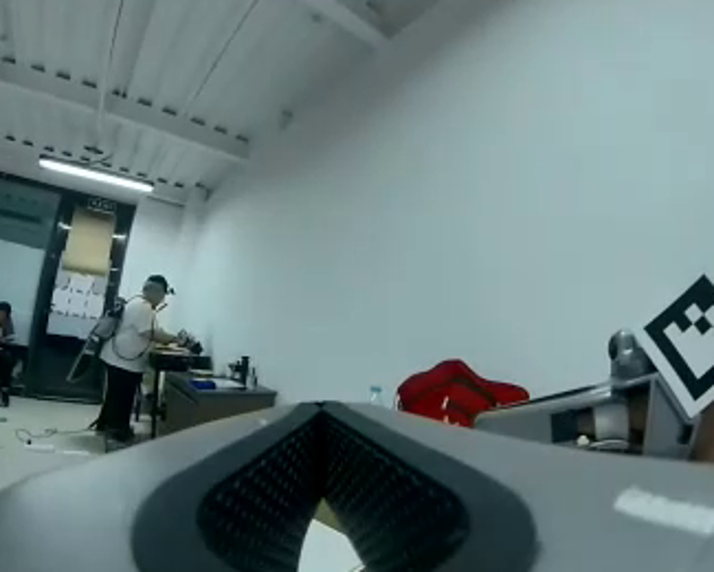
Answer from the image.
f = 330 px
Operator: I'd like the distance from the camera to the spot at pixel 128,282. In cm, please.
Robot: 331.1
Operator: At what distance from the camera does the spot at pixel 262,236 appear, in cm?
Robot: 233.3
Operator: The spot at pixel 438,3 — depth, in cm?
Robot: 138.6
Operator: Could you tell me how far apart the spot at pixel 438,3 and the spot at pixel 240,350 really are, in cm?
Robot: 251.0
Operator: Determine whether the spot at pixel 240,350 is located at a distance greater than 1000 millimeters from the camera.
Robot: Yes.
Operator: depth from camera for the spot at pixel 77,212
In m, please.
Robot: 3.116
